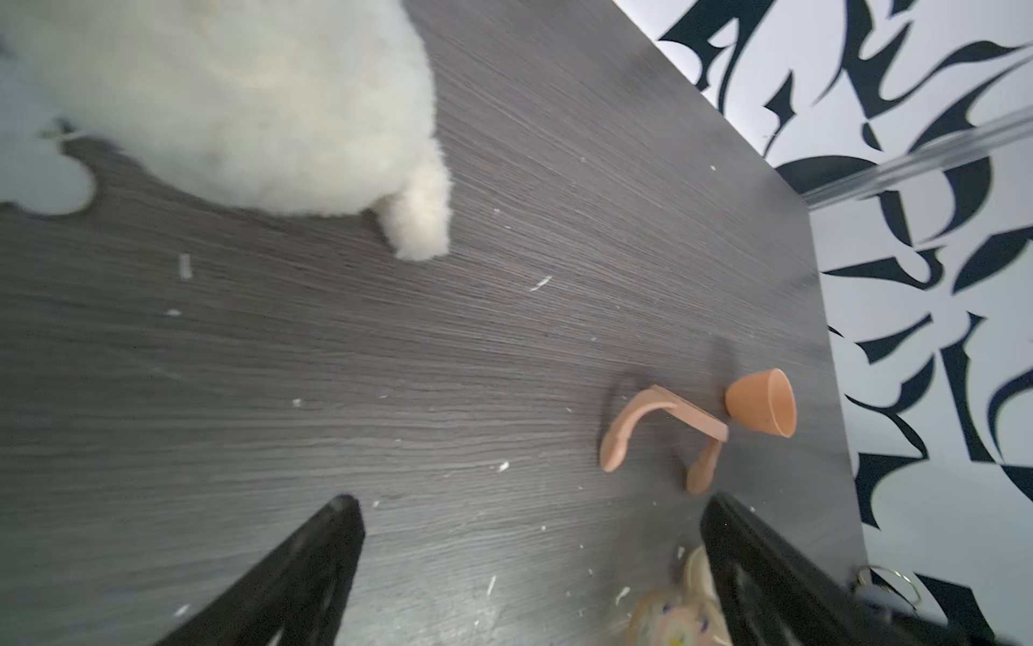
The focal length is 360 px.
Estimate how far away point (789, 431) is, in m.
0.36
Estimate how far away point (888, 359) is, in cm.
66.2
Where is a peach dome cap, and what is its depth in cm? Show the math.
Position in the image: (764, 402)
Edges: (729, 414), (794, 400)
Apparent size = sqrt((794 - 729)^2 + (414 - 400)^2) = 66 px
Real size ≈ 6.5 cm
Depth = focal length * real size / apparent size = 360 * 6.5 / 66 = 35.5 cm
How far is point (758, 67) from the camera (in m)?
0.50
